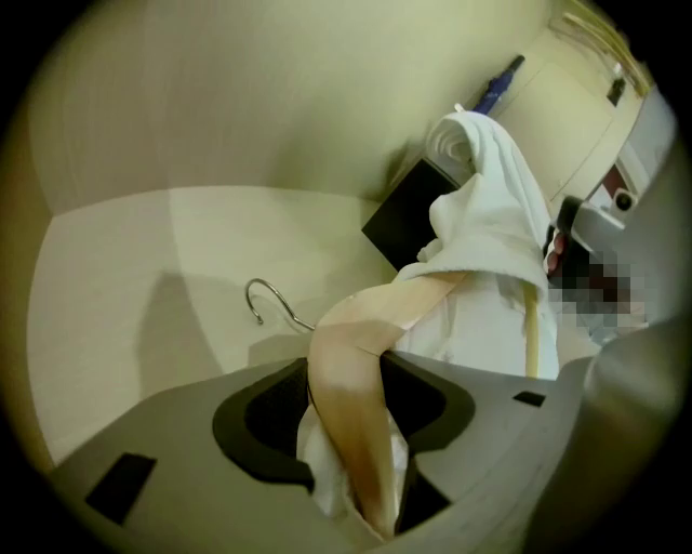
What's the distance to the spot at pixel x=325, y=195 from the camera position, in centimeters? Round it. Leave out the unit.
34
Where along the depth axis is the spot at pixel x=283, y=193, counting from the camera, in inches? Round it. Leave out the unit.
10
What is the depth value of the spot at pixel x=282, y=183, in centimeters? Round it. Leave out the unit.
26
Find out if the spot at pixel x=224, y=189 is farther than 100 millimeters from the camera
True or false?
true
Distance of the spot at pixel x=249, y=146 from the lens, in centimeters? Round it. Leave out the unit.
17
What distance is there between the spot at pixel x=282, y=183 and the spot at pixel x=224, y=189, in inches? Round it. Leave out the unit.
4
